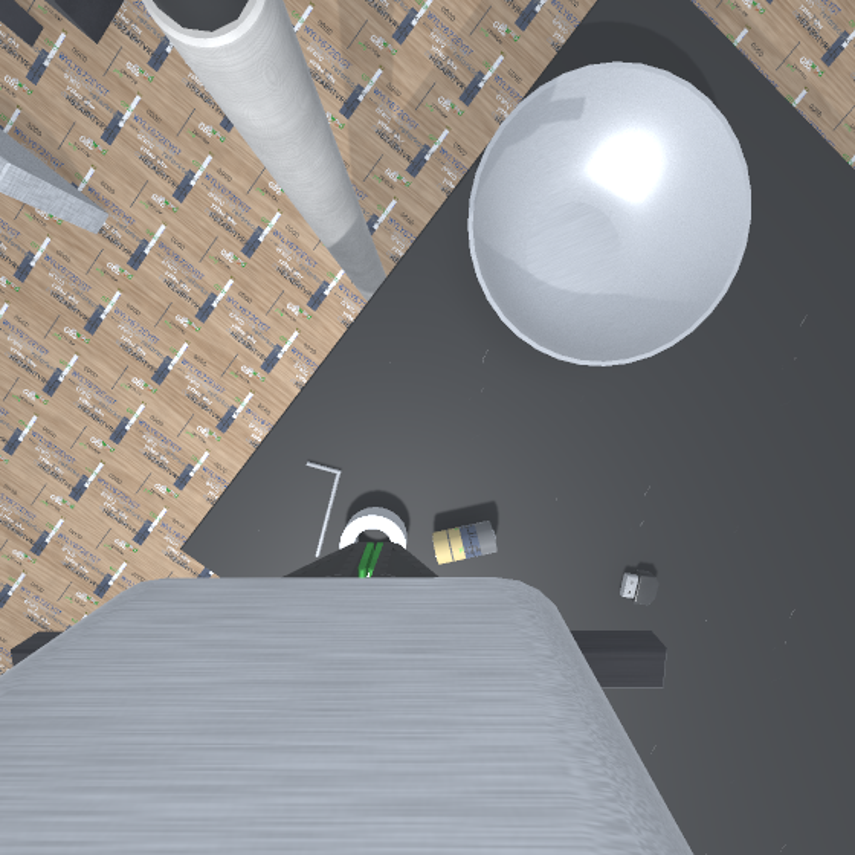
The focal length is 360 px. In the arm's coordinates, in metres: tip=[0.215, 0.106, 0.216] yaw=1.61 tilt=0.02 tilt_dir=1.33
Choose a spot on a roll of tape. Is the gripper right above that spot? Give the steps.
Roll of tape: pixel (374, 519)
Where the gripper would land: (405, 443)
Gap right in the image ≈ -0.024 m
Gap up in the image ≈ -0.059 m
Image right, in the arm's axes = (cos(yaw), sin(yaw)) = (cos(1.61), sin(1.61)) = (-0.039, 0.999)
Image up, in the arm's axes = (-sin(yaw), cos(yaw)) = (-0.999, -0.039)
Move = gap right × image right + gap up × image up = -0.024 × (-0.039, 0.999) + (-0.059) × (-0.999, -0.039) = (0.060, -0.022) m
New position = tip + move = (0.215, 0.106) + (0.060, -0.022) = (0.275, 0.084) m
Distance to move = √(0.060² + (-0.022)²) = 0.064 m
Lined up (within 0.02 m)? 0.064 ≥ 0.02, so no
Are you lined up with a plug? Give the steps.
Plug: pixel (640, 587)
Where the gripper would land: (405, 443)
Gap right in the image ≈ 0.205 m
Gap up in the image ≈ -0.126 m
Image right, in the arm's axes = (cos(yaw), sin(yaw)) = (cos(1.61), sin(1.61)) = (-0.039, 0.999)
Image up, in the arm's axes = (-sin(yaw), cos(yaw)) = (-0.999, -0.039)
Move = gap right × image right + gap up × image up = 0.205 × (-0.039, 0.999) + (-0.126) × (-0.999, -0.039) = (0.118, 0.210) m
New position = tip + move = (0.215, 0.106) + (0.118, 0.210) = (0.333, 0.316) m
Distance to move = √(0.118² + 0.210²) = 0.241 m
Lined up (within 0.02 m)? 0.241 ≥ 0.02, so no
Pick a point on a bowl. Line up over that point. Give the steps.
Bowl: pixel (609, 214)
Where the gripper would land: (405, 443)
Gap right in the image ≈ 0.161 m
Gap up in the image ≈ 0.180 m
Image right, in the arm's axes = (cos(yaw), sin(yaw)) = (cos(1.61), sin(1.61)) = (-0.039, 0.999)
Image up, in the arm's axes = (-sin(yaw), cos(yaw)) = (-0.999, -0.039)
Move = gap right × image right + gap up × image up = 0.161 × (-0.039, 0.999) + 0.180 × (-0.999, -0.039) = (-0.186, 0.154) m
New position = tip + move = (0.215, 0.106) + (-0.186, 0.154) = (0.029, 0.260) m
Distance to move = √((-0.186)² + 0.154²) = 0.241 m
Lined up before the move (within 0.02 m)? 0.241 ≥ 0.02, so no
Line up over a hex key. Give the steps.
Hex key: pixel (330, 503)
Where the gripper would land: (405, 443)
Gap right in the image ≈ -0.064 m
Gap up in the image ≈ -0.051 m
Image right, in the arm's axes = (cos(yaw), sin(yaw)) = (cos(1.61), sin(1.61)) = (-0.039, 0.999)
Image up, in the arm's axes = (-sin(yaw), cos(yaw)) = (-0.999, -0.039)
Move = gap right × image right + gap up × image up = -0.064 × (-0.039, 0.999) + (-0.051) × (-0.999, -0.039) = (0.053, -0.062) m
New position = tip + move = (0.215, 0.106) + (0.053, -0.062) = (0.268, 0.044) m
Distance to move = √(0.053² + (-0.062)²) = 0.082 m
Lined up before the move (within 0.02 m)? 0.082 ≥ 0.02, so no
